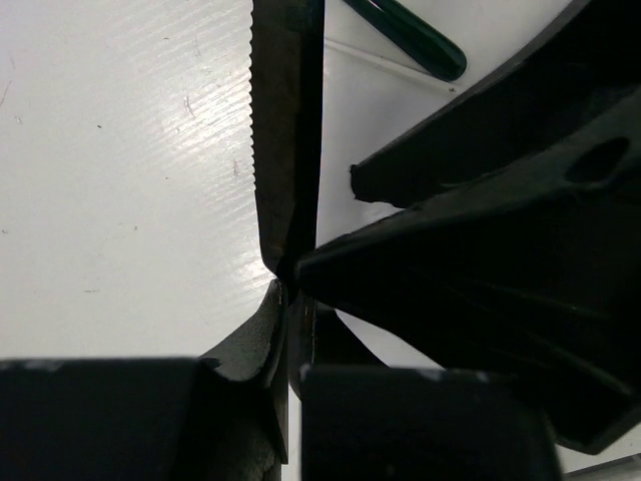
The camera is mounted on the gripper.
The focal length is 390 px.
point (x=90, y=100) depth value = 19.7 cm
line length point (x=480, y=71) to point (x=556, y=218) = 14.7 cm
depth reading for point (x=174, y=143) = 20.3 cm
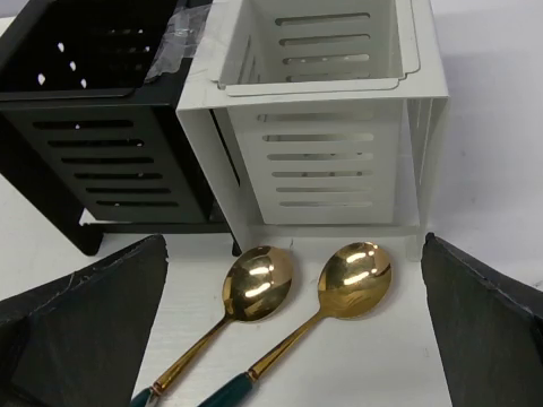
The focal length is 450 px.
point (x=272, y=391) depth value = 23.3 cm
line length point (x=380, y=200) to point (x=324, y=340) = 8.2 cm
depth reading for point (x=212, y=396) = 22.9 cm
